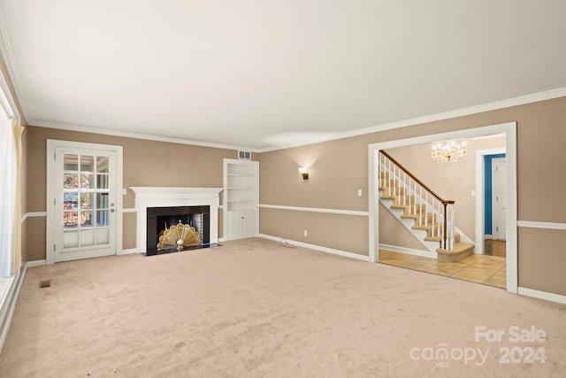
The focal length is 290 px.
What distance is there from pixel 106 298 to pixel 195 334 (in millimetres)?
1529

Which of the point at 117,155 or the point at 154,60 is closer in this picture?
the point at 154,60

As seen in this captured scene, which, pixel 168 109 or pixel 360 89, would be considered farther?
pixel 168 109

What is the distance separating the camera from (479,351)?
7.78 ft

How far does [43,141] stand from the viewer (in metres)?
5.00

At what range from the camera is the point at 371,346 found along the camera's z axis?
7.91 ft

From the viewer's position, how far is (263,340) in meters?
2.50

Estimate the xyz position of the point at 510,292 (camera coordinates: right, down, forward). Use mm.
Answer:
(2885, 1311, 3686)

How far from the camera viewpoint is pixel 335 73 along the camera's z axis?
2941mm

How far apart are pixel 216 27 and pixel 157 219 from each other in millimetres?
5014

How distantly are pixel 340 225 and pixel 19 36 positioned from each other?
5191 millimetres

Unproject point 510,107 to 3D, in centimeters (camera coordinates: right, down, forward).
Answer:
(290, -104, 371)

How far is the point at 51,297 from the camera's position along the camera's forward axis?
3.44 meters

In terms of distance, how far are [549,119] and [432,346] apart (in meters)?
3.03

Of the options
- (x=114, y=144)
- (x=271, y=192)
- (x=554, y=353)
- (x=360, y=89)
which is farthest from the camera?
(x=271, y=192)

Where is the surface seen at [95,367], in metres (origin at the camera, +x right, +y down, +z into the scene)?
(-1.35, 1.29, 2.11)

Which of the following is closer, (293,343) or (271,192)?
(293,343)

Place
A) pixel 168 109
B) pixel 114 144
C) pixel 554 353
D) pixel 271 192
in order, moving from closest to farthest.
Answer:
pixel 554 353 < pixel 168 109 < pixel 114 144 < pixel 271 192

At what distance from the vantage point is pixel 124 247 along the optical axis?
228 inches

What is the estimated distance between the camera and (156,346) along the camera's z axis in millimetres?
2387

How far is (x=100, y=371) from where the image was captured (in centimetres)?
206

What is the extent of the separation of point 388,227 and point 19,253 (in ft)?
20.9

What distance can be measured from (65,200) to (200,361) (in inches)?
180
